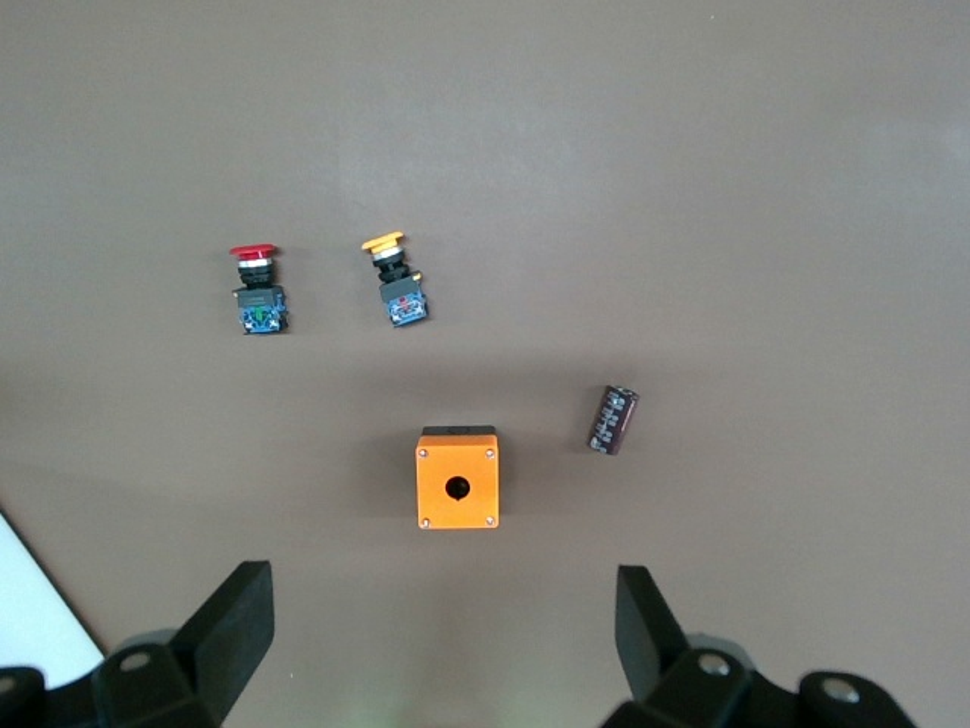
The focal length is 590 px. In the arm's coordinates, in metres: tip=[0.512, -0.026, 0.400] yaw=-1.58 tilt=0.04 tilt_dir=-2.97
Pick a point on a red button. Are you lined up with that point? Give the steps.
Red button: pixel (259, 290)
Where the gripper would land: (469, 362)
Offset right in the picture ≈ -0.184 m
Offset up in the picture ≈ 0.072 m
Picture right, in the arm's axes = (cos(yaw), sin(yaw)) = (cos(-1.58), sin(-1.58)) = (-0.009, -1.000)
Picture up, in the arm's axes = (-sin(yaw), cos(yaw)) = (1.000, -0.009)
Move = offset right × picture right + offset up × picture up = -0.184 × (-0.009, -1.000) + 0.072 × (1.000, -0.009) = (0.074, 0.183) m
New position = tip + move = (0.512, -0.026) + (0.074, 0.183) = (0.586, 0.157) m
Length of the move = √(0.074² + 0.183²) = 0.197 m
Lined up (within 0.02 m)? 0.197 ≥ 0.02, so no
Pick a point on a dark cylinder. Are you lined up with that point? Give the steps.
Dark cylinder: pixel (614, 420)
Where the gripper would land: (469, 362)
Offset right in the picture ≈ 0.135 m
Offset up in the picture ≈ -0.055 m
Picture right, in the arm's axes = (cos(yaw), sin(yaw)) = (cos(-1.58), sin(-1.58)) = (-0.009, -1.000)
Picture up, in the arm's axes = (-sin(yaw), cos(yaw)) = (1.000, -0.009)
Move = offset right × picture right + offset up × picture up = 0.135 × (-0.009, -1.000) + (-0.055) × (1.000, -0.009) = (-0.056, -0.135) m
New position = tip + move = (0.512, -0.026) + (-0.056, -0.135) = (0.456, -0.161) m
Length of the move = √((-0.056)² + (-0.135)²) = 0.146 m
Lined up (within 0.02 m)? 0.146 ≥ 0.02, so no
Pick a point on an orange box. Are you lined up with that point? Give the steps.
Orange box: pixel (456, 480)
Where the gripper would land: (469, 362)
Offset right in the picture ≈ -0.013 m
Offset up in the picture ≈ -0.100 m
Picture right, in the arm's axes = (cos(yaw), sin(yaw)) = (cos(-1.58), sin(-1.58)) = (-0.009, -1.000)
Picture up, in the arm's axes = (-sin(yaw), cos(yaw)) = (1.000, -0.009)
Move = offset right × picture right + offset up × picture up = -0.013 × (-0.009, -1.000) + (-0.100) × (1.000, -0.009) = (-0.100, 0.014) m
New position = tip + move = (0.512, -0.026) + (-0.100, 0.014) = (0.412, -0.012) m
Length of the move = √((-0.100)² + 0.014²) = 0.101 m
Lined up (within 0.02 m)? 0.101 ≥ 0.02, so no
